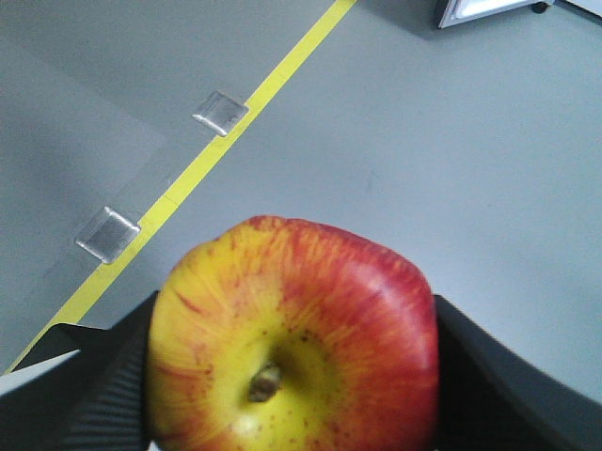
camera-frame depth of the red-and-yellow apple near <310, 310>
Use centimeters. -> 9.6 cm
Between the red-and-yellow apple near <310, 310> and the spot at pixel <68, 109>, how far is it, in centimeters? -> 141.1 cm
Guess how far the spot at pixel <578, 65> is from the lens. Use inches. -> 55.1 in
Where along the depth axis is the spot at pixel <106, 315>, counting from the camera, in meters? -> 1.074 m
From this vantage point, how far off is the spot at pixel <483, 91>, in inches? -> 53.3 in
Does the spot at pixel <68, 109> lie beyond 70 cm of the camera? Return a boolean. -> true
